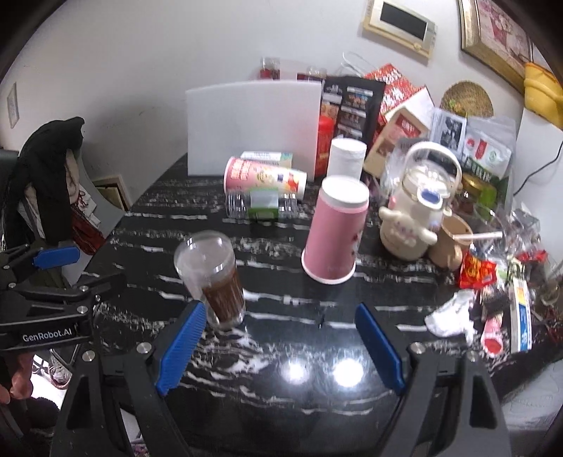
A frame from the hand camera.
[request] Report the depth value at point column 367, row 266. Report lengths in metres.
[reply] ~0.34 metres
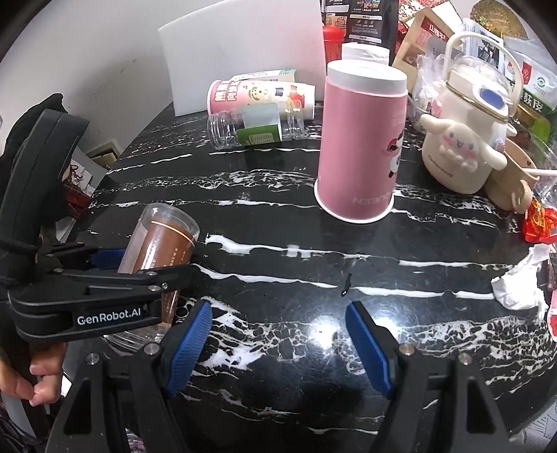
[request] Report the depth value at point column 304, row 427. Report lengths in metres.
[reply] ~0.11 metres
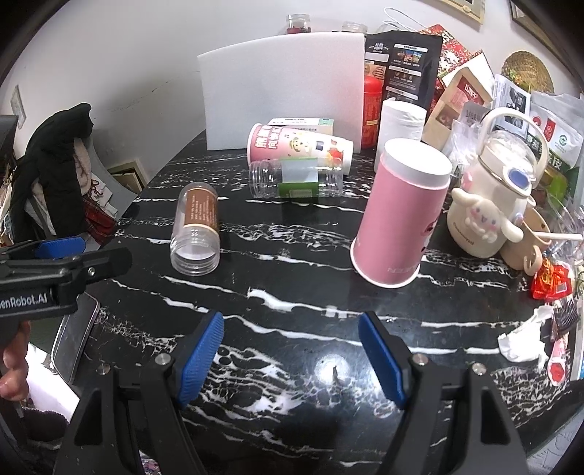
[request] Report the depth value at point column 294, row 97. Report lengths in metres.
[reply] ~0.36 metres
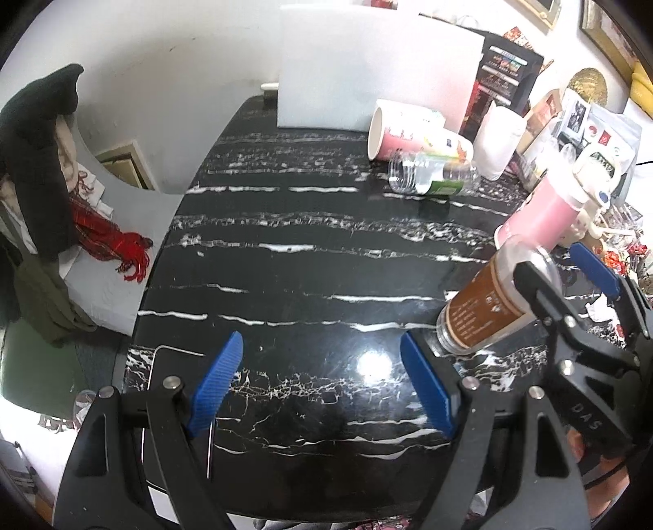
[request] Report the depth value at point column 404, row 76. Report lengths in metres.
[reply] ~0.33 metres
